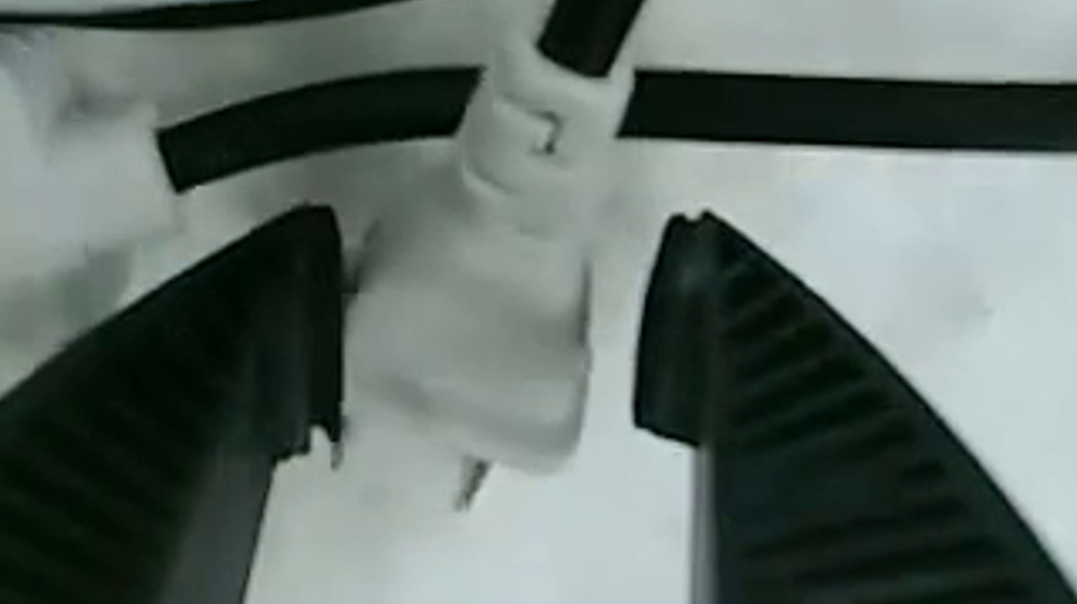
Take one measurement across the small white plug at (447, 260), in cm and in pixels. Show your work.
Actual span: about 1.9 cm
Edge pixels: (364, 249), (591, 279)
Span in pixels = sqrt((591 - 364)^2 + (279 - 249)^2) = 229 px
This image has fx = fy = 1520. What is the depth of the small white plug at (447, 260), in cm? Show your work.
Distance = focal length * actual span / span in pixels = 1520 * 1.9 / 229 = 12.6 cm
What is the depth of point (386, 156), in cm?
13.1
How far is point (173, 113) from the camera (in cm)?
13.1
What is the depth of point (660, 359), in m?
0.115
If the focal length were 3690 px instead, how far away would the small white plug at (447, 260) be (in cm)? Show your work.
Distance = focal length * actual span / span in pixels = 3690 * 1.9 / 229 = 30.6 cm
